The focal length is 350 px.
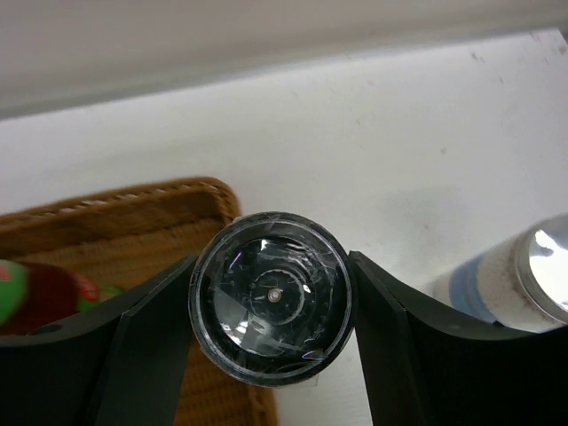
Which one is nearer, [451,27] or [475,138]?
[475,138]

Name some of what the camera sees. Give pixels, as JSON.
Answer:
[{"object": "clear-capped bottle", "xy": [271, 288]}]

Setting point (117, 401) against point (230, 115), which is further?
point (230, 115)

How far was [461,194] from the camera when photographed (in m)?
0.35

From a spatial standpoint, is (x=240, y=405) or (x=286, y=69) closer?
(x=240, y=405)

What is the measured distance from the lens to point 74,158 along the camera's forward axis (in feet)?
1.30

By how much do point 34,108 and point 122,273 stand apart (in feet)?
0.86

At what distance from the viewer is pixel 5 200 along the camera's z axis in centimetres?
38.3

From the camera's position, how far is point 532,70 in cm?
40.1

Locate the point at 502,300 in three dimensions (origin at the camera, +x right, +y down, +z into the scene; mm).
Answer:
(131, 51, 208)

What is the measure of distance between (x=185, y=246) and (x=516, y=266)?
0.27 metres

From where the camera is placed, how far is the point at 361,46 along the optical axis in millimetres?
433

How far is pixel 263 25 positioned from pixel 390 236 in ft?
0.90

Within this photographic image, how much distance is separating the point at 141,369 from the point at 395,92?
398mm

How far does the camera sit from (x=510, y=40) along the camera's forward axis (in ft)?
1.37

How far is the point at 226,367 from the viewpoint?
0.11 metres

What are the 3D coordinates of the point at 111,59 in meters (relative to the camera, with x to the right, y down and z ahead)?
(-0.205, -0.185, 0.406)

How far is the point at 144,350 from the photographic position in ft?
0.29
